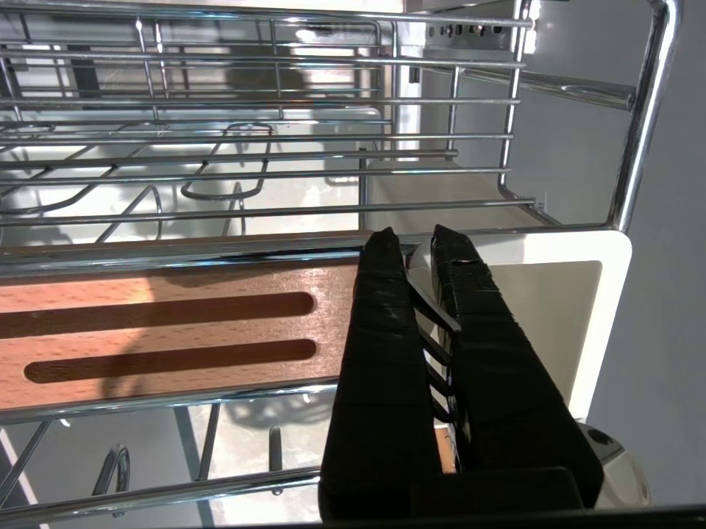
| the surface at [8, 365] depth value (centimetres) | 13.8 |
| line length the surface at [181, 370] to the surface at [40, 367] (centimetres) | 3.8 |
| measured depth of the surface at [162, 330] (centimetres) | 13.8 |
